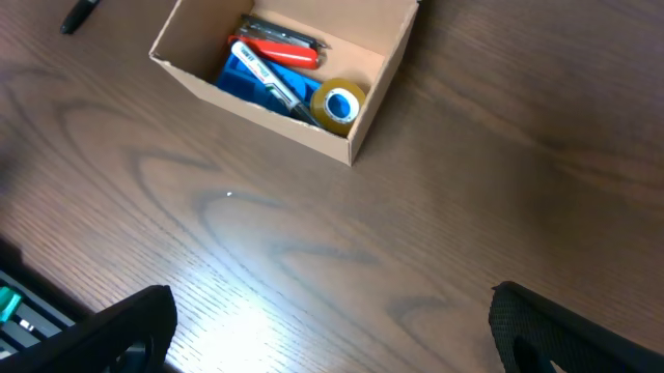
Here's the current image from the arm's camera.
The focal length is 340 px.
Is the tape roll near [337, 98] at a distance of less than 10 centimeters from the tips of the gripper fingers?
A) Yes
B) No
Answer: B
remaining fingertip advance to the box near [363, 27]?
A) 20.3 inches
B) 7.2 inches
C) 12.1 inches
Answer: C
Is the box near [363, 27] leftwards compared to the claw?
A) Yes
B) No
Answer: B
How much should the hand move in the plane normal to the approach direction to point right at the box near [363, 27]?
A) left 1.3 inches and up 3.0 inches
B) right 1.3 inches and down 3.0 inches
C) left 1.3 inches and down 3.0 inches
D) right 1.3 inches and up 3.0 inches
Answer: D
